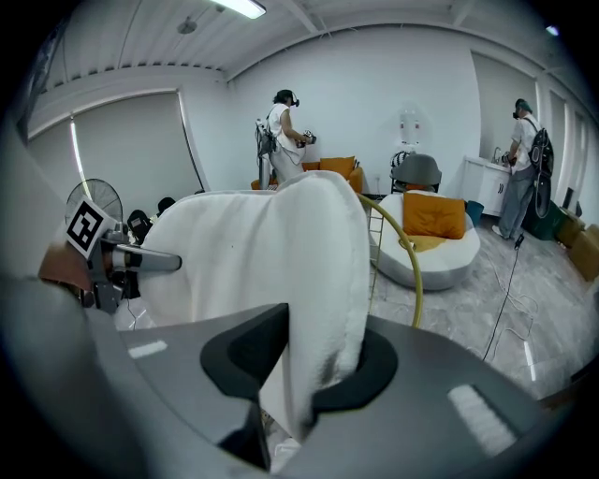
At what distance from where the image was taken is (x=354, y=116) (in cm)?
165.1

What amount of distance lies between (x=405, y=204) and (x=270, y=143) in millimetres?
1469

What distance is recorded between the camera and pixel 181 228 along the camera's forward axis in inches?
6.48

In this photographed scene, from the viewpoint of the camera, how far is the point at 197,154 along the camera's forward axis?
1.973 metres

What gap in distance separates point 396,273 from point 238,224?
3.342ft

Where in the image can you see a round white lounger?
(438, 266)

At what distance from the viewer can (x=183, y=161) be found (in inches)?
76.66

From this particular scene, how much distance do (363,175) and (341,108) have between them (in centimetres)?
110.7

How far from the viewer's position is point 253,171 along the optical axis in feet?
9.668

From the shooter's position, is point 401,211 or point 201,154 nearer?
point 401,211

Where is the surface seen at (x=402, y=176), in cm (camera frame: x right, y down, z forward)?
(97.9, -55.8, 114.0)

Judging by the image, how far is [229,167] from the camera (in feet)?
8.471

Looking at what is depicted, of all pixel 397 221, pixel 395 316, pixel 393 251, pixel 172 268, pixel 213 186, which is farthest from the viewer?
pixel 213 186

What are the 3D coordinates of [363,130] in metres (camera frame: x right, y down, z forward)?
(0.913, -1.526, 1.711)

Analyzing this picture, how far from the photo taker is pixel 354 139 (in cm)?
184.8

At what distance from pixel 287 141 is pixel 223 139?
189.5 cm

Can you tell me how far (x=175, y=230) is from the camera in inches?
6.32

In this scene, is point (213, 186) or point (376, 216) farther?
point (213, 186)
